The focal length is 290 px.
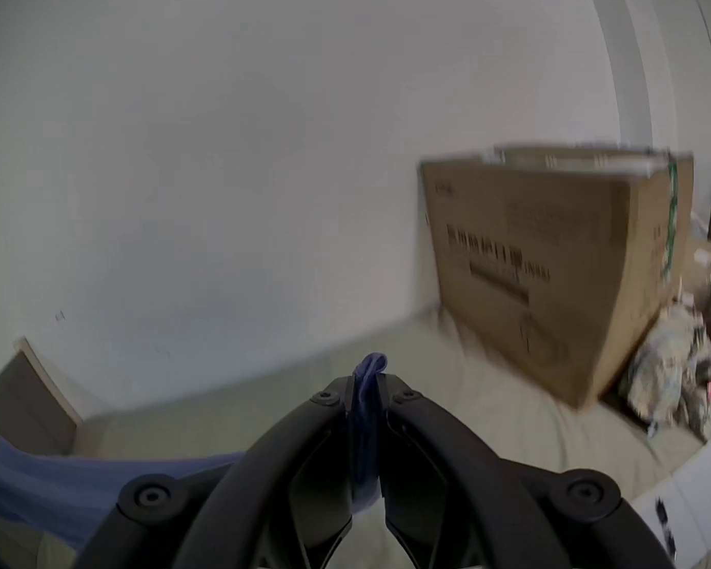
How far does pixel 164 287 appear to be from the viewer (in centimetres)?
68.5

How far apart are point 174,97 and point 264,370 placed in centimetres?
76.6

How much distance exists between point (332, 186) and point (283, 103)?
0.24 metres

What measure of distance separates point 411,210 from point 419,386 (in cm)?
45.9

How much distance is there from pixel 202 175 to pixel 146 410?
0.73 metres

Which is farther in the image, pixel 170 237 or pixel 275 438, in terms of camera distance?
pixel 170 237

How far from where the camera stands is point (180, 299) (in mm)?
714

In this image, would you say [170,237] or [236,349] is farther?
[236,349]

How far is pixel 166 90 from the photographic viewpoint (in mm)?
489

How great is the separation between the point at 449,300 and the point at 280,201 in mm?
518

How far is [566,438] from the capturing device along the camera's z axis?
1.359 feet

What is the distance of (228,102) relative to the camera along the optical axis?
556 millimetres

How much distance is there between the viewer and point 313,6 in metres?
0.49

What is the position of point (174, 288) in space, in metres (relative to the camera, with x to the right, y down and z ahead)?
(-0.489, 0.021, 0.696)

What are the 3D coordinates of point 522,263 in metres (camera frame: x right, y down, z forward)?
(0.297, -0.033, 0.464)

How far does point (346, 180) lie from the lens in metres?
0.70

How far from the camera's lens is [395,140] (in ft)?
2.23

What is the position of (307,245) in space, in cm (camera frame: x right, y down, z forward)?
(-12.7, -10.0, 75.4)

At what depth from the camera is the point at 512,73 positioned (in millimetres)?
647

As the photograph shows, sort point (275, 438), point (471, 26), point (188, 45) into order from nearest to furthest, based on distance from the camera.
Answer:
point (275, 438), point (188, 45), point (471, 26)

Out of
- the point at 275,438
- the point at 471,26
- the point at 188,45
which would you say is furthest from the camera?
the point at 471,26

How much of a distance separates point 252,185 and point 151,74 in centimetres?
39.4

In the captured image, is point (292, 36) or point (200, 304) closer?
point (292, 36)
